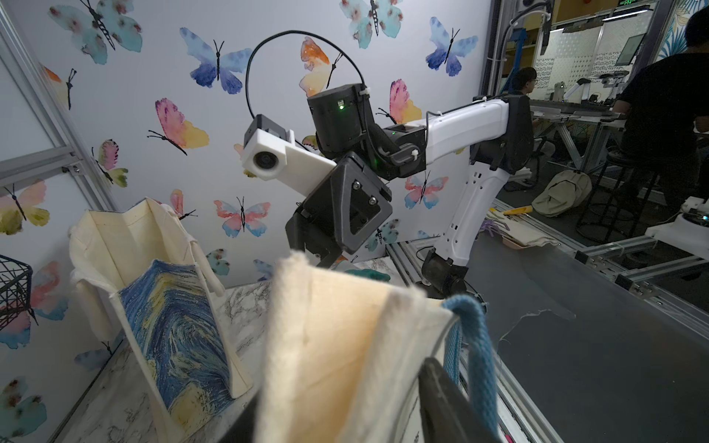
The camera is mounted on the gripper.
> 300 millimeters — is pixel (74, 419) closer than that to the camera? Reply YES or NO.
NO
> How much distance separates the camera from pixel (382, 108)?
The estimated depth of pixel (382, 108) from the camera is 675 millimeters.
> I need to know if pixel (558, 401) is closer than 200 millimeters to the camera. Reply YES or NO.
NO
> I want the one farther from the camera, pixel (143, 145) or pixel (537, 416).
Depth comparison of pixel (143, 145) and pixel (537, 416): the farther is pixel (143, 145).
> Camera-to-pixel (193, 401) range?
The range from the camera to pixel (193, 401) is 443 millimeters.
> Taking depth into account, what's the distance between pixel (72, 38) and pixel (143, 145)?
Going straight from pixel (72, 38) to pixel (143, 145) covers 201 millimeters.
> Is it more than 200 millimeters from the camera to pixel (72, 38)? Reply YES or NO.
YES
